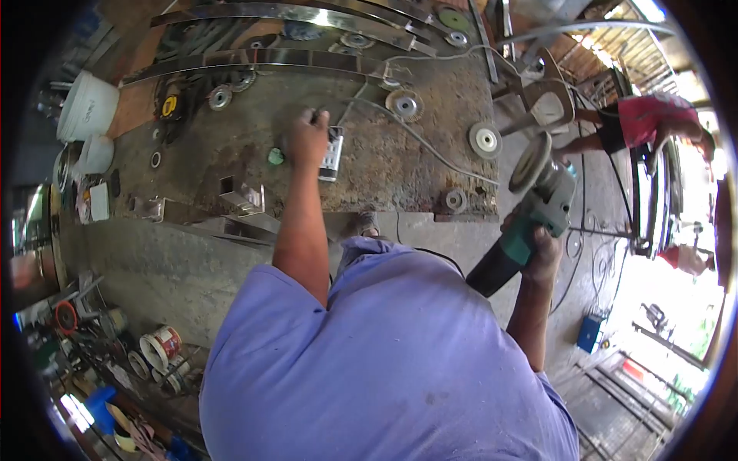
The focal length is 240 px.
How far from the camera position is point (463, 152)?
1.778ft

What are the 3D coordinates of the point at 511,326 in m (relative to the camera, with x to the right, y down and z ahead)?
(0.250, 0.168, 0.355)

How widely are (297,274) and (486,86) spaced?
2.205ft

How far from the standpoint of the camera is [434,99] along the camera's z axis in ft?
1.712

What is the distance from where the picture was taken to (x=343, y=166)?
529 mm

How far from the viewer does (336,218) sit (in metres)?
1.256

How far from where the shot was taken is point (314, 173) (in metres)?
0.368

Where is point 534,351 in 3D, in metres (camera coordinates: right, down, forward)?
(0.280, 0.205, 0.307)

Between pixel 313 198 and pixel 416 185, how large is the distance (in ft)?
0.883

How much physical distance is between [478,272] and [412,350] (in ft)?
0.732

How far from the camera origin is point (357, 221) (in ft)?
4.097

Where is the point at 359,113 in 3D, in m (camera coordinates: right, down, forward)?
(-0.034, -0.287, 0.513)

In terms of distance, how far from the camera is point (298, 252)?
33.4 centimetres

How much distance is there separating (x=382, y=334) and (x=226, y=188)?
273 millimetres

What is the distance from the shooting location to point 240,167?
1.671 feet

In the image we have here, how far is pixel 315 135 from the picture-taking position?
0.363 meters
